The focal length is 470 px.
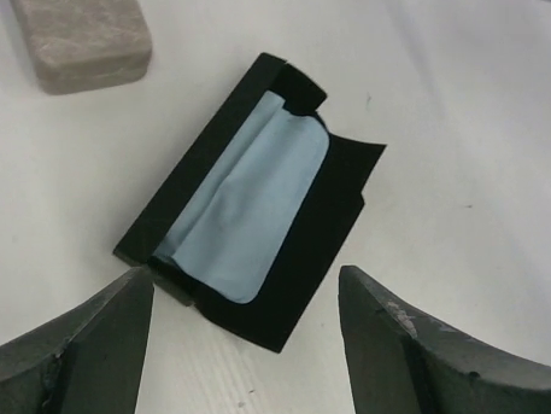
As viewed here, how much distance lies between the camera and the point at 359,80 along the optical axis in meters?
0.363

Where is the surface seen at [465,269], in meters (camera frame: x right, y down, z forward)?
(0.139, 0.046, 0.349)

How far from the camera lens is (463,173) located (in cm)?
37.5

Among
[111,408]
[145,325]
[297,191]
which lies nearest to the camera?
[111,408]

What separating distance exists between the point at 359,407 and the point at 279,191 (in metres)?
0.198

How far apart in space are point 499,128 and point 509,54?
0.082 m

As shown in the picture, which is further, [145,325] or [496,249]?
[496,249]

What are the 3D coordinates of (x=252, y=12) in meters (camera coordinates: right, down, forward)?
(-0.017, -0.141, 0.343)

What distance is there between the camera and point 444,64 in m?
0.402

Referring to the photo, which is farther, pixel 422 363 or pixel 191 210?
pixel 191 210

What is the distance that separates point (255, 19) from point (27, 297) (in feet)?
0.787

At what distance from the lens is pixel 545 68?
45.2cm

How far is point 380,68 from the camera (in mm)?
374

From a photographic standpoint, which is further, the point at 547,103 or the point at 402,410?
the point at 547,103

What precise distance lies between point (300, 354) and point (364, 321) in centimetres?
17.8

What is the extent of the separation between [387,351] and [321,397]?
202 millimetres

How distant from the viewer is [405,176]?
0.352 m

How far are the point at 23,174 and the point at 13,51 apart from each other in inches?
3.06

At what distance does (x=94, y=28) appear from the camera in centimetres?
25.8

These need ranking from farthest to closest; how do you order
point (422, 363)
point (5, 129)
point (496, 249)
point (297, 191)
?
point (496, 249) > point (297, 191) > point (5, 129) > point (422, 363)

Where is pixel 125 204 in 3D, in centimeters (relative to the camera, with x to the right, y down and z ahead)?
(-8.7, -0.1, 27.0)

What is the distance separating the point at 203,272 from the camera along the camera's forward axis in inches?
10.31

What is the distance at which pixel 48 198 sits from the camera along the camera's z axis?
255mm
